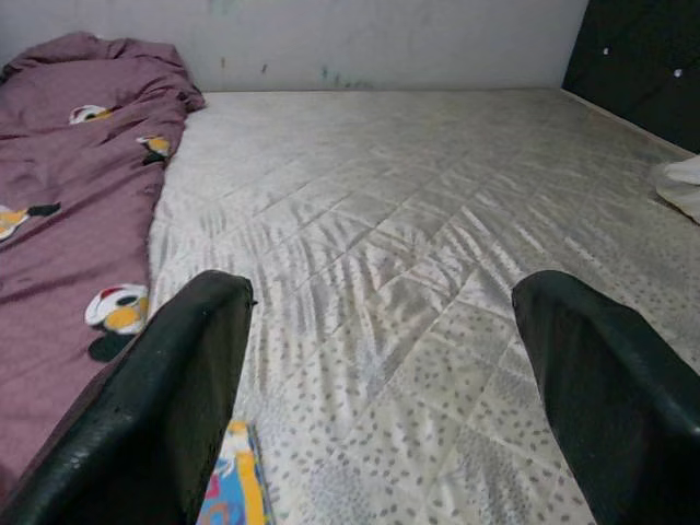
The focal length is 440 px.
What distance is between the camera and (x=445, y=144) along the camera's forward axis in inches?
41.85

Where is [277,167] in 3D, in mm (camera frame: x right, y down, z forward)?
(-152, -185, 918)

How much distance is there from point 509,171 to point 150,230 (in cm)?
72.7

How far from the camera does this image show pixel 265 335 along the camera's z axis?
0.552 m

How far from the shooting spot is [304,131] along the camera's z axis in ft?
3.531

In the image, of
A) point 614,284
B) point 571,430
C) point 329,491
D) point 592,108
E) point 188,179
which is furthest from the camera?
point 592,108

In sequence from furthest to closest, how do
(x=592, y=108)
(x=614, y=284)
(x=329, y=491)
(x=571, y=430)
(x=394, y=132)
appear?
(x=592, y=108)
(x=394, y=132)
(x=614, y=284)
(x=329, y=491)
(x=571, y=430)

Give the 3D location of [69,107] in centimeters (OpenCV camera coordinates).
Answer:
(-63.1, -33.6, 99.7)

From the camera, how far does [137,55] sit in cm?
114.3

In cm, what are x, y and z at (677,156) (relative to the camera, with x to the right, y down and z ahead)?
(79.4, -24.5, 108.2)

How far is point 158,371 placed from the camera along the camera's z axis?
0.063m

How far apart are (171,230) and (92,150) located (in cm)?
29.8

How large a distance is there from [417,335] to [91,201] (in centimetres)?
57.4

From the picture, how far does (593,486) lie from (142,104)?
115.9 centimetres

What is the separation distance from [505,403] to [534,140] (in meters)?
0.834

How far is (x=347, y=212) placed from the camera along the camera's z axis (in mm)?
791

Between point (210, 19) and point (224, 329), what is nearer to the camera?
point (224, 329)

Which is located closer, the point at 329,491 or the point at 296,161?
the point at 329,491

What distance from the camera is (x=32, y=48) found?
1.108 meters

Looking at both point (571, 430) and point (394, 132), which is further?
point (394, 132)

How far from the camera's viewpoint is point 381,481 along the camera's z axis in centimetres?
41.5

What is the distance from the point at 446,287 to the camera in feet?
2.110

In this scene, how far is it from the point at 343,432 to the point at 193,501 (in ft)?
1.328
